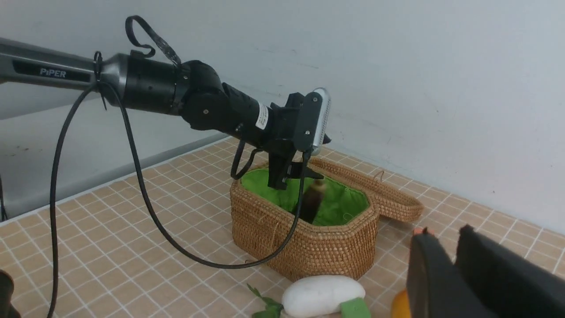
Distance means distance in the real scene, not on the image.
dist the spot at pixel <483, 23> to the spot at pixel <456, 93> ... 14 centimetres
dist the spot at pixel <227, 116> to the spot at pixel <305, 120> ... 10 centimetres
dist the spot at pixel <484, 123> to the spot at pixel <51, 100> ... 140 centimetres
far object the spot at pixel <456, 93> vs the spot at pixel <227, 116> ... the spot at pixel <456, 93>
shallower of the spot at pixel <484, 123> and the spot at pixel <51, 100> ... the spot at pixel <484, 123>
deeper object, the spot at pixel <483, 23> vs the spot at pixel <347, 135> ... the spot at pixel <347, 135>
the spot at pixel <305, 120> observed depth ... 51 centimetres
